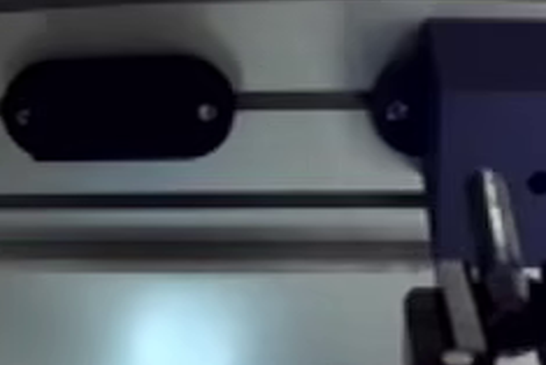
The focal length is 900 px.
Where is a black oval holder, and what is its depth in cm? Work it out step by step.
Pixel: (128, 108)
Edges: (118, 56), (118, 159)
Apparent size = 159 − 56 = 103 px
Actual size ≈ 4.3 cm
Depth = focal length × actual size ÷ apparent size = 900 × 4.3 ÷ 103 = 37.6 cm
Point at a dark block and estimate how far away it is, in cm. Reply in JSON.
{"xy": [540, 91], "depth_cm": 30.0}
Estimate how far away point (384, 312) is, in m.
0.426
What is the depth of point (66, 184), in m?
0.402
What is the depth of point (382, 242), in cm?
41.7
